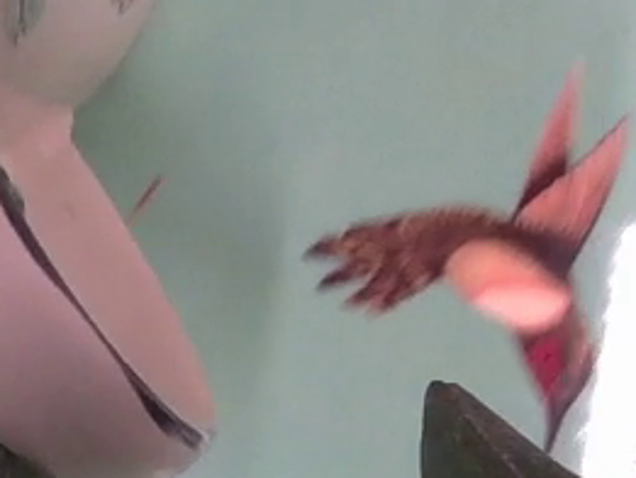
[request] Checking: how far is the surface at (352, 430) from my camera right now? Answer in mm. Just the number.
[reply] 206
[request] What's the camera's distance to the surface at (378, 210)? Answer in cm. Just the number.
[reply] 20
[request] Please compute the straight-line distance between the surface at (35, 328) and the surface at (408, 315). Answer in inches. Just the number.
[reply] 5
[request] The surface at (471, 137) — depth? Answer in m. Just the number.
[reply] 0.20
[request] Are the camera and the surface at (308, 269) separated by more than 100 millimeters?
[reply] Yep
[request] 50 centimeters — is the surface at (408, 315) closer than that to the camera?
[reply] Yep
